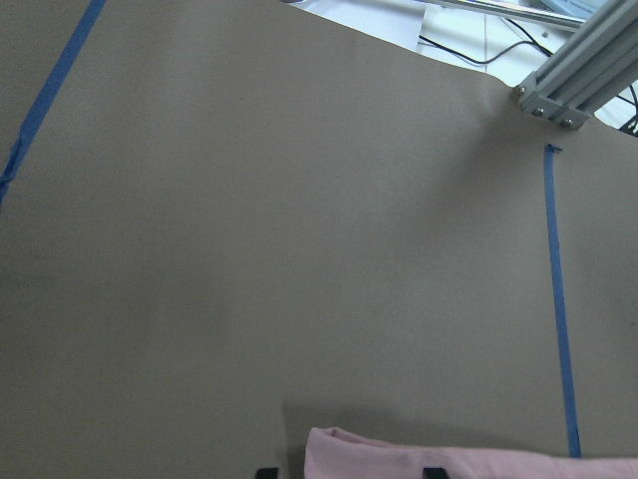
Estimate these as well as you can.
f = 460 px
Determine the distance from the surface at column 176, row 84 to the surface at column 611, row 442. Estimated: 40.8 centimeters.
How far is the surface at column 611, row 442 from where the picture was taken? Looks like 33.1 centimeters.
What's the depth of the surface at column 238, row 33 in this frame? I'd say 37.7 centimeters.
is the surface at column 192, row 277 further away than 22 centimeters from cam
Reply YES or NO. YES
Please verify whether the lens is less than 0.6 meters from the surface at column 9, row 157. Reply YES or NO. YES
